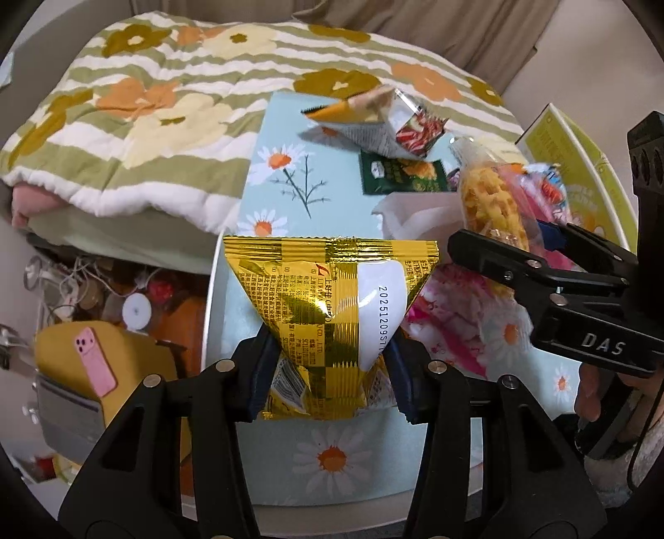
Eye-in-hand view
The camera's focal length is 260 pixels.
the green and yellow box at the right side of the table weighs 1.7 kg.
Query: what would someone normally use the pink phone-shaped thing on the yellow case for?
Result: it looks like a phone, which is normally used for calls, messages and apps.
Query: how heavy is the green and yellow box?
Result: the green and yellow box weighs 1.7 kg.
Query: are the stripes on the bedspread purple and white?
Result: no, they're green and white.
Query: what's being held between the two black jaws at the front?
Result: it's a shiny gold foil snack packet.
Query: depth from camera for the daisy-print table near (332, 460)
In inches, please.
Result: about 5.2 inches
